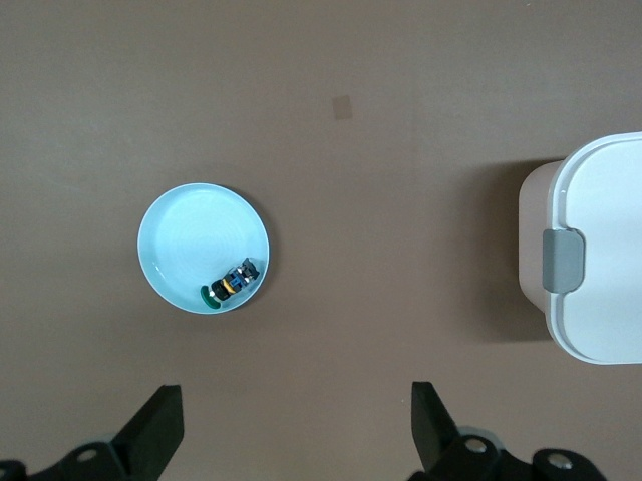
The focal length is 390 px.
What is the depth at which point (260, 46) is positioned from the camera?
1.657 feet

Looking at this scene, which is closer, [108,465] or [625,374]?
[108,465]

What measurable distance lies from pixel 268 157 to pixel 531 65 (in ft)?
1.183

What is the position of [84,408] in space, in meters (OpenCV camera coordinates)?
(-0.378, 0.258, 0.608)

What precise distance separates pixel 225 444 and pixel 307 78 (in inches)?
21.95

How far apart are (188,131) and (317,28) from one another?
219 millimetres

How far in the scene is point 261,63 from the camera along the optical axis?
509mm

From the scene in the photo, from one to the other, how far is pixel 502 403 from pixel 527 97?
0.433 metres

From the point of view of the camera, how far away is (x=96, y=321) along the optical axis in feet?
1.910

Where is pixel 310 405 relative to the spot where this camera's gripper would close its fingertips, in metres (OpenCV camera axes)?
(-0.010, 0.182, 0.424)

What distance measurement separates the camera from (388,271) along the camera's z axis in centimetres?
54.8

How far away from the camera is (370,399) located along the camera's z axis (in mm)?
582

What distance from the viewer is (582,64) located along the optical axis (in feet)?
1.611

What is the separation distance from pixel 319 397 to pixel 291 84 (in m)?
0.450

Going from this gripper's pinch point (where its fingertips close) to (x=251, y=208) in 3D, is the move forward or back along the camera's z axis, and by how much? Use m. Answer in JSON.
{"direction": "forward", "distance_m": 0.357}

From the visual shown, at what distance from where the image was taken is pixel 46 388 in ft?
1.985

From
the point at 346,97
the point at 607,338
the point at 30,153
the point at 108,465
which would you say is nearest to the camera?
the point at 108,465

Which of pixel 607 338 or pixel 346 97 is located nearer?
pixel 607 338

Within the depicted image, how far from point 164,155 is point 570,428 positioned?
71.1 cm

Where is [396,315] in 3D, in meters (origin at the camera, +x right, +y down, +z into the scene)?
(0.104, 0.101, 0.558)

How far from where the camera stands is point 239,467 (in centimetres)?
61.3

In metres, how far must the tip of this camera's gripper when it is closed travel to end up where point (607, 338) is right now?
0.378

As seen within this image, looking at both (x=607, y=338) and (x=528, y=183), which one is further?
(x=528, y=183)

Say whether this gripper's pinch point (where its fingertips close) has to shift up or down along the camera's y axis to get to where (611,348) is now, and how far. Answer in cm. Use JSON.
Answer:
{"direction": "down", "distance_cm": 4.4}

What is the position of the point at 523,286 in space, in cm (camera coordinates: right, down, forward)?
(26.6, 5.5, 51.7)

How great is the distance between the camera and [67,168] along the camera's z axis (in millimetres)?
545

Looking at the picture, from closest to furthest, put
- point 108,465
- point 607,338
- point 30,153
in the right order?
1. point 108,465
2. point 607,338
3. point 30,153
